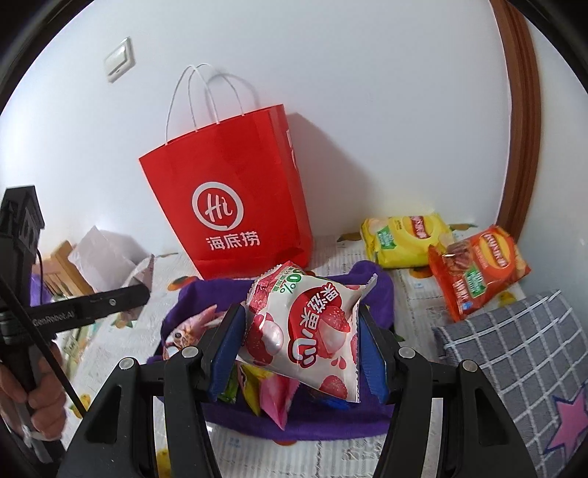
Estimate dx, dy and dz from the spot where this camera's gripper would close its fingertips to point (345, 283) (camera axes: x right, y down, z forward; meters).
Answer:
(0.067, 0.012, 0.190)

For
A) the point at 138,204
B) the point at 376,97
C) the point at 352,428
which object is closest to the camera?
the point at 352,428

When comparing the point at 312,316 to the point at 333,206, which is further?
the point at 333,206

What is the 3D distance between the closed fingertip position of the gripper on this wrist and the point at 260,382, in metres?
0.114

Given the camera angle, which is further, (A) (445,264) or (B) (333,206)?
(B) (333,206)

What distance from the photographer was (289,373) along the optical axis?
97 millimetres

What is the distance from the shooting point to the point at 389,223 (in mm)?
369

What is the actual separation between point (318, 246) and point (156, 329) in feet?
1.175

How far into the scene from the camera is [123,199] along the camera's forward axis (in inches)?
18.18

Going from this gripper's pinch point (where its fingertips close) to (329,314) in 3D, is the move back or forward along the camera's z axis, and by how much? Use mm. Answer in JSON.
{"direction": "back", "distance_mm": 23}

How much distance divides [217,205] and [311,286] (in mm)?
256

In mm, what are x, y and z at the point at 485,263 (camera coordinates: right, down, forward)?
(278, 19, 252)

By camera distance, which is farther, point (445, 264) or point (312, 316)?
point (445, 264)

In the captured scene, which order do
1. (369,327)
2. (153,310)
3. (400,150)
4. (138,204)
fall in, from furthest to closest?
1. (138,204)
2. (153,310)
3. (400,150)
4. (369,327)

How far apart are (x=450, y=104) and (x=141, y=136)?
616mm

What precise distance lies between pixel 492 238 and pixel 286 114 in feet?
1.313

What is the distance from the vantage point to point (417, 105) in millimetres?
291

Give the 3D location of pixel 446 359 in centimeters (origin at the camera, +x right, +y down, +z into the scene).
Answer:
(17.6, 12.9, 20.4)

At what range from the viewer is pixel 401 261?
34.0cm

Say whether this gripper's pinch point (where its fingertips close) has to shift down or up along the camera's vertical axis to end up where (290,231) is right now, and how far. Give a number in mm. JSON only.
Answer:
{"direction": "up", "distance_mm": 64}

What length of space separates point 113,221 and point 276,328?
69.7 centimetres

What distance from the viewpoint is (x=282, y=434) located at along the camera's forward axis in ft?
0.566

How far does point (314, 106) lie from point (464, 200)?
0.366 meters

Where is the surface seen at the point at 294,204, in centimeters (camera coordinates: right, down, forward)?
(-0.5, -6.7, 32.8)

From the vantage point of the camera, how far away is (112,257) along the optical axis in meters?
0.488

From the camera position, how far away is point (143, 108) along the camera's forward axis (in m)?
0.314

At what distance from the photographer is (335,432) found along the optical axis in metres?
0.161
